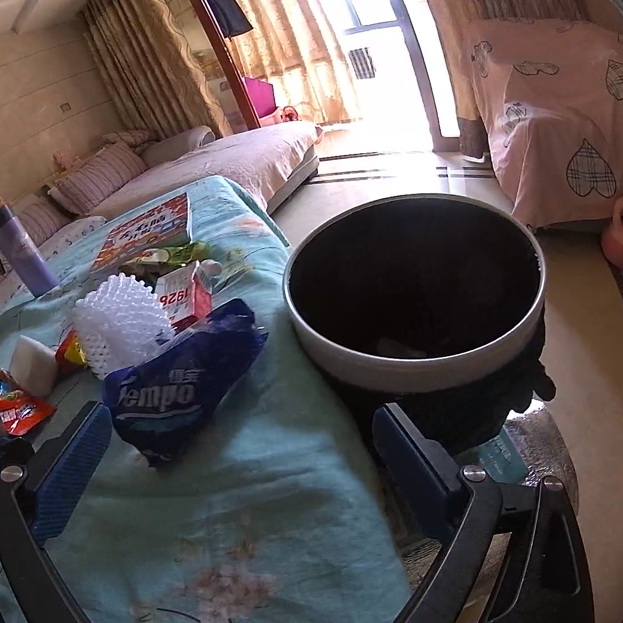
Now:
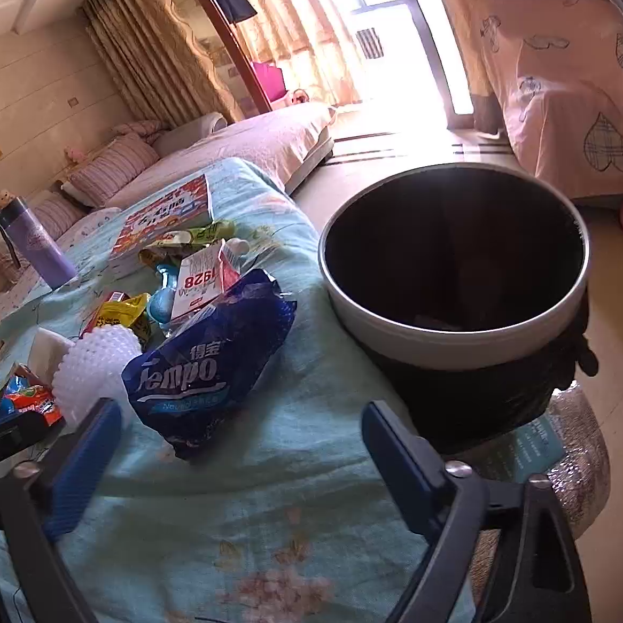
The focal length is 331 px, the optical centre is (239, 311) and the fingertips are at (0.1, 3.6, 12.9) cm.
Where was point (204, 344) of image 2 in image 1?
[183, 370]
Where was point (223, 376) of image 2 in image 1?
[198, 400]
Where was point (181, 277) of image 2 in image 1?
[157, 295]
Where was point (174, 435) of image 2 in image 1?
[149, 449]
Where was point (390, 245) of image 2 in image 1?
[356, 272]
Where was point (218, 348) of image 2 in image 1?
[197, 376]
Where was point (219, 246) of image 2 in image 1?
[194, 267]
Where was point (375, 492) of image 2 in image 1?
[316, 500]
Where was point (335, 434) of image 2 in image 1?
[284, 447]
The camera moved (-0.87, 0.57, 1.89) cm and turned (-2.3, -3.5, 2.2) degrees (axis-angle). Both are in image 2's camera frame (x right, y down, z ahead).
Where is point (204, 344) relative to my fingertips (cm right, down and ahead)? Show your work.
In image 1: (183, 370)
Lens distortion: too large to triangulate
Estimated depth: about 16.4 cm
Right of the camera = (x - centre x) * depth / focal length = (204 - 239) * 16.4 / 331 = -1.7 cm
Down from the camera = (y - centre y) * depth / focal length = (344 - 311) * 16.4 / 331 = 1.6 cm
Offset = (right, down, depth) - fingertips = (-1.7, 1.6, 16.4) - (0.1, 3.6, 12.9) = (-1.8, -2.0, 3.5) cm
Between the fingers? no
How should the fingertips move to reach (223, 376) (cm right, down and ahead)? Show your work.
In image 1: (198, 400)
Lens distortion: too large to triangulate
Estimated depth: about 16.4 cm
Right of the camera = (x - centre x) * depth / focal length = (223 - 239) * 16.4 / 331 = -0.8 cm
Down from the camera = (y - centre y) * depth / focal length = (376 - 311) * 16.4 / 331 = 3.2 cm
Offset = (right, down, depth) - fingertips = (-0.8, 3.2, 16.4) - (0.1, 3.6, 12.9) = (-0.9, -0.4, 3.5) cm
Between the fingers? no
